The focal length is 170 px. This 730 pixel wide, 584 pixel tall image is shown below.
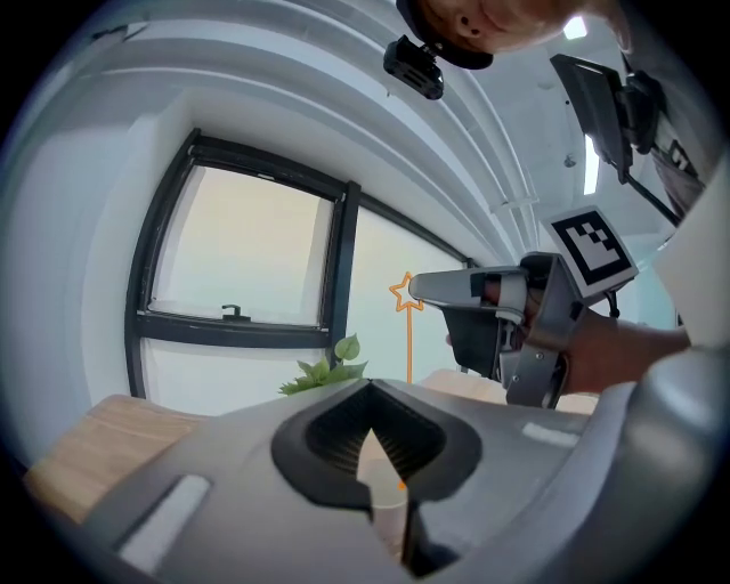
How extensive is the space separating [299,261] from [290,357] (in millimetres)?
450

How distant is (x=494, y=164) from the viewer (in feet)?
2.570

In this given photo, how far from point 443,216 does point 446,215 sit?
3.0 centimetres

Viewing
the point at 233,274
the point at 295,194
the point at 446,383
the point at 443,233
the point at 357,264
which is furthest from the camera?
the point at 443,233

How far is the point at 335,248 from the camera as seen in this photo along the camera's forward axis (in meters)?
0.845

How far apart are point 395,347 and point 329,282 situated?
630 mm

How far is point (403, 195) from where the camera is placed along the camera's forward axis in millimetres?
954

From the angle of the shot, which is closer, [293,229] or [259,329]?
[259,329]

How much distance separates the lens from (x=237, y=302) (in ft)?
2.021

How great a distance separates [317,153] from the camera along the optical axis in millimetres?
680

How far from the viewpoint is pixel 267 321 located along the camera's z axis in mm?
687

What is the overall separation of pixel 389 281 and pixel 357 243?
32.0 centimetres

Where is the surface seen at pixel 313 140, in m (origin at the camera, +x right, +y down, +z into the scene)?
(-0.234, -0.675, 0.603)

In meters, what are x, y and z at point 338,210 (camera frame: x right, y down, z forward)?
(-0.148, -0.441, 0.870)

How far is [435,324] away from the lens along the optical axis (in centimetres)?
140.0

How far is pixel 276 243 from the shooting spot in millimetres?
720

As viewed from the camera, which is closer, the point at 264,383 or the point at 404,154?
the point at 264,383

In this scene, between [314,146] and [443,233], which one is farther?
[443,233]

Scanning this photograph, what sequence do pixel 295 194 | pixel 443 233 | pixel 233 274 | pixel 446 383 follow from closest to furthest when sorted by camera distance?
1. pixel 233 274
2. pixel 446 383
3. pixel 295 194
4. pixel 443 233

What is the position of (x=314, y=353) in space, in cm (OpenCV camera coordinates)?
(-24.8, 29.5, 78.8)

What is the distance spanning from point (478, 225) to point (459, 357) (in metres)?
1.740

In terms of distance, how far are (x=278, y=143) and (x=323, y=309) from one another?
82.9 cm

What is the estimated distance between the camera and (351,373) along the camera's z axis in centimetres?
27.9
